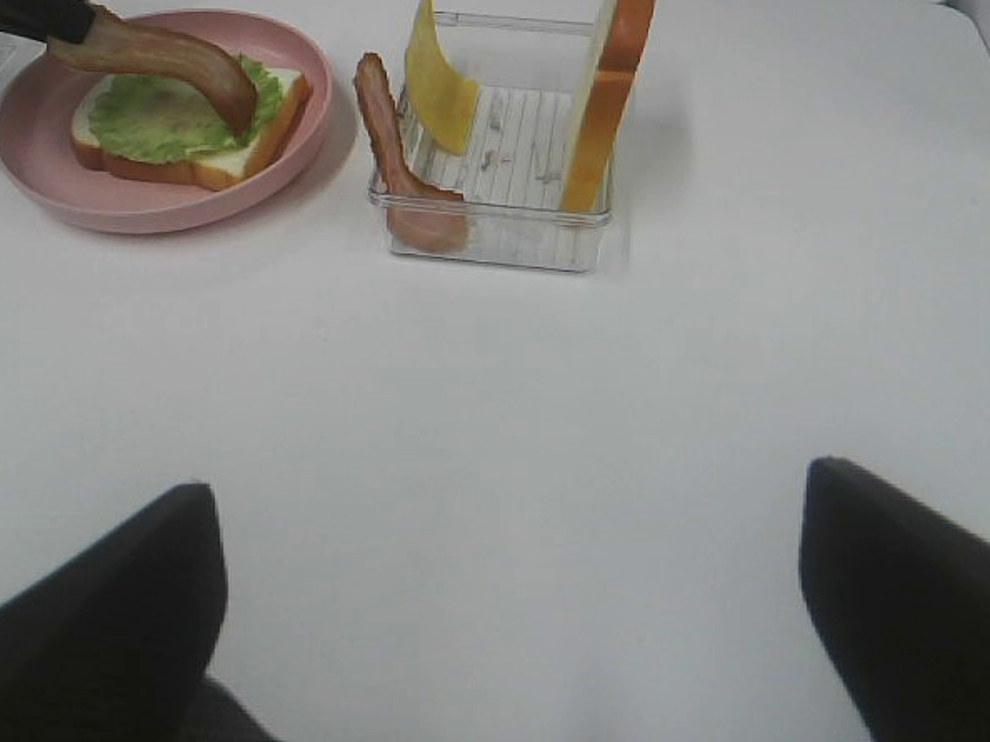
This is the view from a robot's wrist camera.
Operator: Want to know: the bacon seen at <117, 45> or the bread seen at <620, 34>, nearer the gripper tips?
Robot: The bread
